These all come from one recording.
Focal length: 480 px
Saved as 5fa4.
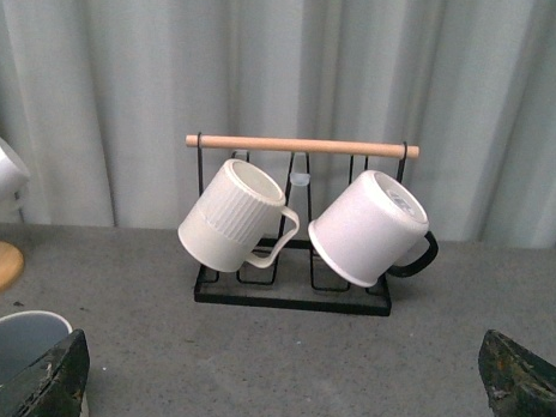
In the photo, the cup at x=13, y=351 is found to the left of the gripper.
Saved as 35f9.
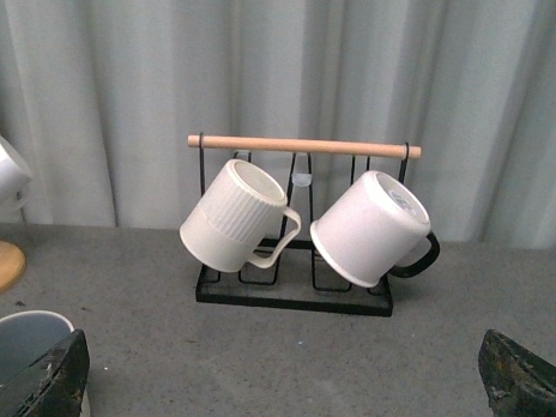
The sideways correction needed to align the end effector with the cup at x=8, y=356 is 0.194 m to the left.
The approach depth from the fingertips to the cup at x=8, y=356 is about 0.209 m.
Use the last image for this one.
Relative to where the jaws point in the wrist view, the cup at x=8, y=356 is 0.209 m down.
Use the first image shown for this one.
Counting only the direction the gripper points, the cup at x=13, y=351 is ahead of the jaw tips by 0.213 m.
